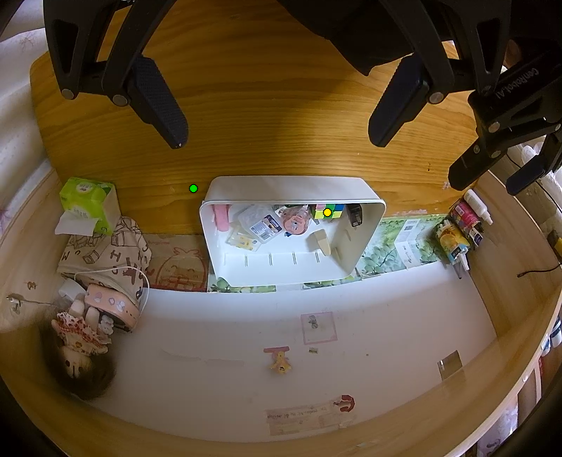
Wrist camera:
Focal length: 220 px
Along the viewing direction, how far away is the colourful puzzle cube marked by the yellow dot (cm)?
38.0 cm
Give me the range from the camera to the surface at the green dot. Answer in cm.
38.5 cm
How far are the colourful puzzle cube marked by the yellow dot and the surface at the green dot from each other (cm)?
24.9 cm
